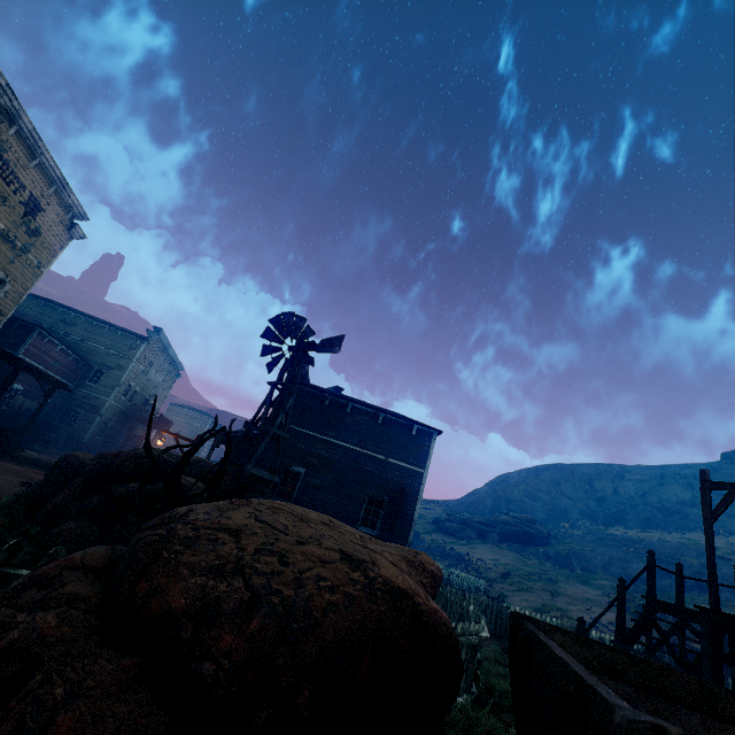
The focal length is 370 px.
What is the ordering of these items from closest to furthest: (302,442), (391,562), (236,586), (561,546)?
(236,586) < (391,562) < (302,442) < (561,546)

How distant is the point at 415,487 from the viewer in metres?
17.3

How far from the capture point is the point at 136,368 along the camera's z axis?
113 ft

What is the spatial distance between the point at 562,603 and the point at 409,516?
19.3 metres

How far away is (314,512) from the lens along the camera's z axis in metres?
2.21

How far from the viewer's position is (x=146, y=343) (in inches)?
1352

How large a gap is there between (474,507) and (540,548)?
20.2 metres

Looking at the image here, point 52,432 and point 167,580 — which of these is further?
point 52,432

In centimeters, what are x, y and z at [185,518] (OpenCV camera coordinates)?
(-83, 69, 168)

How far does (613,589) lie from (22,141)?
174 feet

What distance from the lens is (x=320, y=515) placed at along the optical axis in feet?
7.34

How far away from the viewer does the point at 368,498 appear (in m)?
17.0

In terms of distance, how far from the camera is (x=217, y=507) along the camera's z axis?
6.28 feet

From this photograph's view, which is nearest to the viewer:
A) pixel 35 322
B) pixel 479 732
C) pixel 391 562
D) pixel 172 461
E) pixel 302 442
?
pixel 391 562

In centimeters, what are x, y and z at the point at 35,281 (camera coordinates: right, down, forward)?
(-1814, -467, 2005)

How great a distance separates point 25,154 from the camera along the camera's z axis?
16.6 m

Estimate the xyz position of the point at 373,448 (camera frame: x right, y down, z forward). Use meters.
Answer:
(0.30, 3.91, 17.73)

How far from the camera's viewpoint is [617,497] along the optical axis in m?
61.0

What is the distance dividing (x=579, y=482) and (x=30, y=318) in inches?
3116

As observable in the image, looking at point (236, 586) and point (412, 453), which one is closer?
point (236, 586)

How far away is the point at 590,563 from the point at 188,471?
165ft

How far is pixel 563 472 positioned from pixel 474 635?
76.2 metres

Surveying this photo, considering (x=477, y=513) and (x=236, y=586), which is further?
(x=477, y=513)
